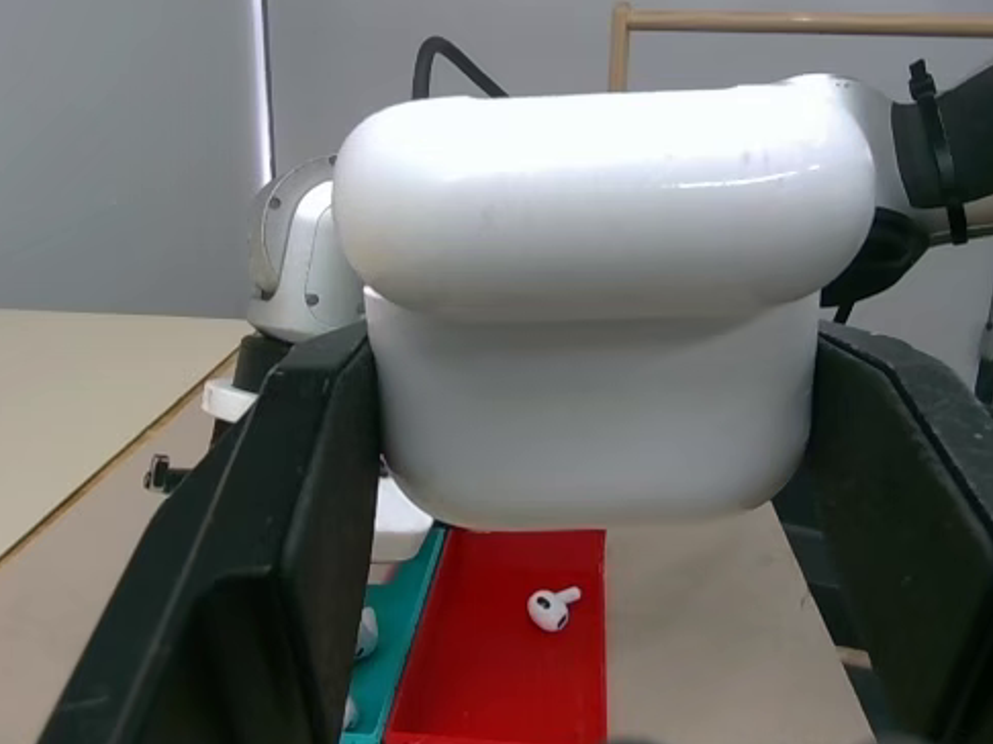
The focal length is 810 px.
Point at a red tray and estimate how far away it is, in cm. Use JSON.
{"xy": [546, 710], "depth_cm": 28.3}
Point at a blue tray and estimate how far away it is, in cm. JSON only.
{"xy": [397, 599], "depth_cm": 32.4}
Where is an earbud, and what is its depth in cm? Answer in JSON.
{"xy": [546, 608], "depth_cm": 32.6}
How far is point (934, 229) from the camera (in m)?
0.297
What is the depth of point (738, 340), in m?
0.085
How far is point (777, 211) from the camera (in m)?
0.072
